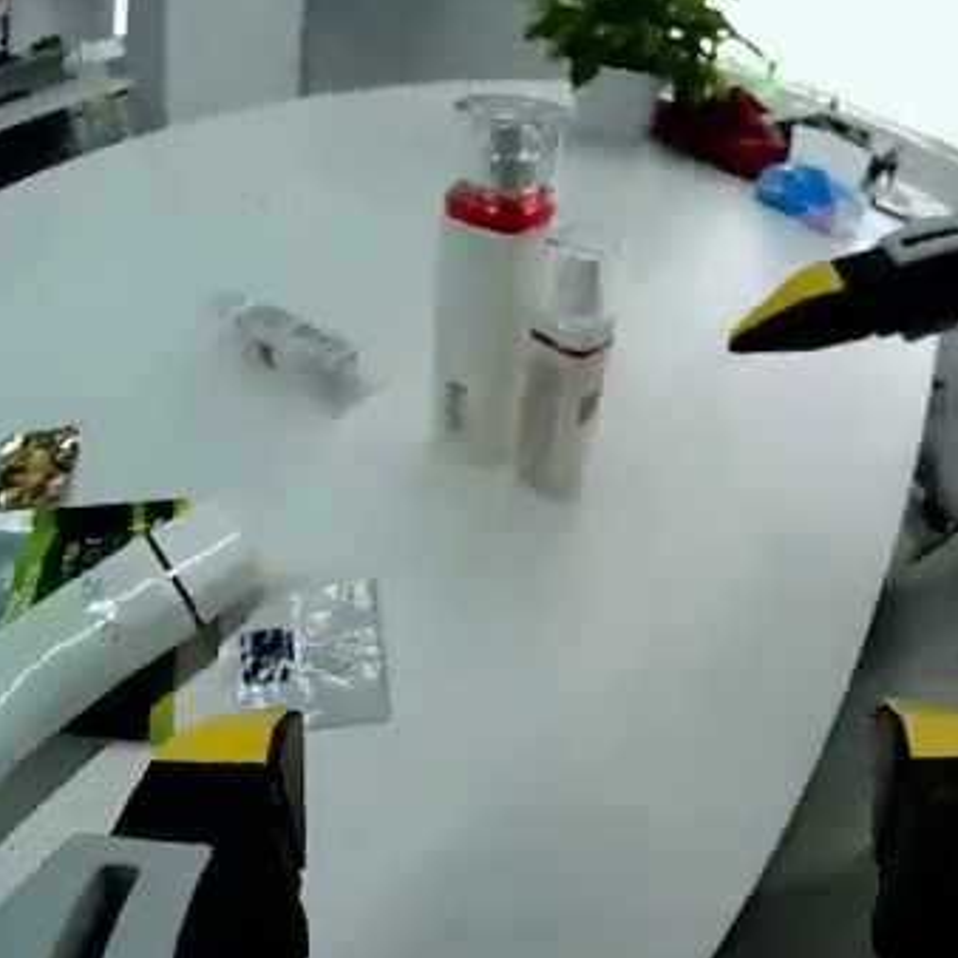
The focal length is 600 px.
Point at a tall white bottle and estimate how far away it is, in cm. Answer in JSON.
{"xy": [497, 208], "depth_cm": 21.1}
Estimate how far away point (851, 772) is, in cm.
20.4
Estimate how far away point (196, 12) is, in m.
1.570
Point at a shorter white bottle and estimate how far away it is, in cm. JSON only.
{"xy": [573, 330], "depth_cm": 22.6}
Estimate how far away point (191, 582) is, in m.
0.184
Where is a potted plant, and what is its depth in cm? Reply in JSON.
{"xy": [641, 24], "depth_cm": 72.6}
